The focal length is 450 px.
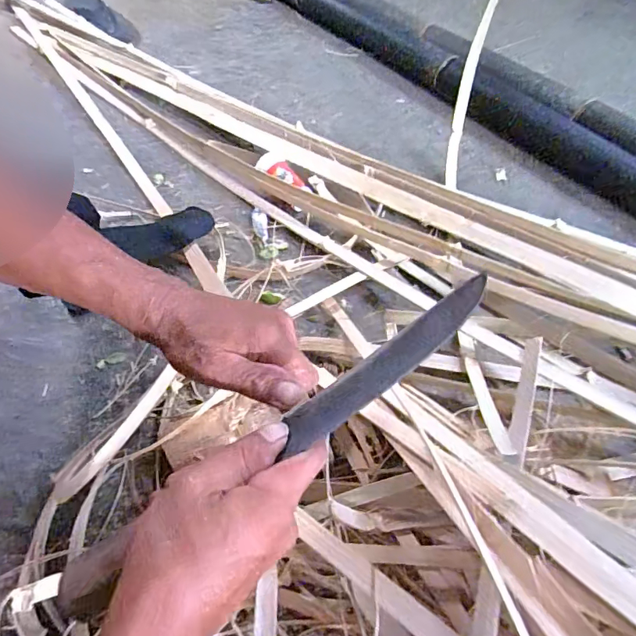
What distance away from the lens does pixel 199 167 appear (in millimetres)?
846

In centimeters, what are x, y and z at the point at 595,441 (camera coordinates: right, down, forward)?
(32.3, 14.4, 52.8)

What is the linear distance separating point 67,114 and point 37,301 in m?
0.518

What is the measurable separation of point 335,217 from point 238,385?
1.462ft

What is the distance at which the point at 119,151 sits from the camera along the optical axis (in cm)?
86.7

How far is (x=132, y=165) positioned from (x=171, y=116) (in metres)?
0.169

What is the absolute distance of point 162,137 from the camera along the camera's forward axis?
0.896 meters

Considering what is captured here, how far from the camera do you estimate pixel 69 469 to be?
1.599 feet

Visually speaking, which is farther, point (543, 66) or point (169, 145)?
point (543, 66)

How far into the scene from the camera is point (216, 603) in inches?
8.71

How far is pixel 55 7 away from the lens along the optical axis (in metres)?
1.139

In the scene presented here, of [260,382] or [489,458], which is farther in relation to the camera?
[489,458]

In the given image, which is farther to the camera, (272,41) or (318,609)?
(272,41)

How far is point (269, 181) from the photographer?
740 millimetres

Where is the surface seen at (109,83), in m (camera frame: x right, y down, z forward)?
(-0.455, -0.513, 0.992)

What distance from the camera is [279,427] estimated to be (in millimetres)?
271

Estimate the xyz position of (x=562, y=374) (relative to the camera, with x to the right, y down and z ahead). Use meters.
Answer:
(0.277, 0.064, 0.513)

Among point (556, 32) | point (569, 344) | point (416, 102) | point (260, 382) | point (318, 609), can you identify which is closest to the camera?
point (260, 382)

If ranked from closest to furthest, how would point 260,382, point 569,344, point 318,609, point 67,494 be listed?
point 260,382, point 318,609, point 67,494, point 569,344

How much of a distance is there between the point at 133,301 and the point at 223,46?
1047mm

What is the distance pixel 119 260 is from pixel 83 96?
2.933ft

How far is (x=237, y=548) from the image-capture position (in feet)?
0.730

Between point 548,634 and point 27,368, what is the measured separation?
62.6 centimetres
